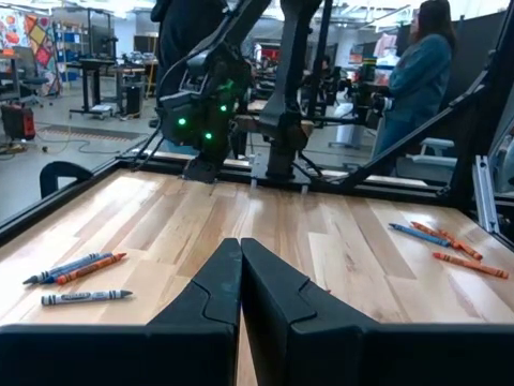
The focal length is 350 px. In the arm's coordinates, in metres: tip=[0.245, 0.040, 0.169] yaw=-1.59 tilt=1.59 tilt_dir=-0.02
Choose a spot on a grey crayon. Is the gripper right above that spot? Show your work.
Grey crayon: at (104, 295)
Going straight down, the gripper lands: below the picture
Gap right in the picture ≈ -0.115 m
Gap up in the picture ≈ 0.222 m
Picture right, in the arm's axes = (cos(yaw), sin(yaw)) = (cos(-1.59), sin(-1.59)) = (-0.019, -1.000)
Picture up, in the arm's axes = (-sin(yaw), cos(yaw)) = (1.000, -0.019)
Move = gap right × picture right + gap up × picture up = -0.115 × (-0.019, -1.000) + 0.222 × (1.000, -0.019) = (0.224, 0.111) m
New position = tip + move = (0.245, 0.040) + (0.224, 0.111) = (0.469, 0.151) m
Distance to move = √(0.224² + 0.111²) = 0.250 m
Lined up (within 0.02 m)? 0.250 ≥ 0.02, so no
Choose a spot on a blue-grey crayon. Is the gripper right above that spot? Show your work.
Blue-grey crayon: at (92, 257)
Going straight down, the gripper lands: below the picture
Gap right in the picture ≈ -0.150 m
Gap up in the picture ≈ 0.292 m
Picture right, in the arm's axes = (cos(yaw), sin(yaw)) = (cos(-1.59), sin(-1.59)) = (-0.019, -1.000)
Picture up, in the arm's axes = (-sin(yaw), cos(yaw)) = (1.000, -0.019)
Move = gap right × picture right + gap up × picture up = -0.150 × (-0.019, -1.000) + 0.292 × (1.000, -0.019) = (0.295, 0.144) m
New position = tip + move = (0.245, 0.040) + (0.295, 0.144) = (0.540, 0.184) m
Distance to move = √(0.295² + 0.144²) = 0.328 m
Lined up (within 0.02 m)? 0.328 ≥ 0.02, so no
